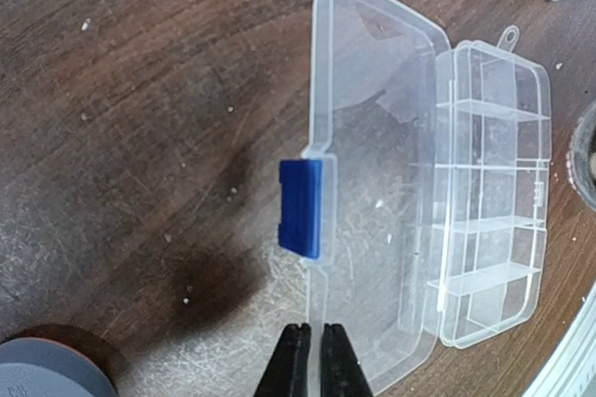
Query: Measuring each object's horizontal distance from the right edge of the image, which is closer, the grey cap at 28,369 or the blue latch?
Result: The blue latch
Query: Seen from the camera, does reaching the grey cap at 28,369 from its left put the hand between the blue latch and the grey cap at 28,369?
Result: No
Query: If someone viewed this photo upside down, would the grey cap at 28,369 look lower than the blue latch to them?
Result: No
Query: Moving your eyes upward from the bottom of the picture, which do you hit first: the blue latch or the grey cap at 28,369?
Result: The grey cap
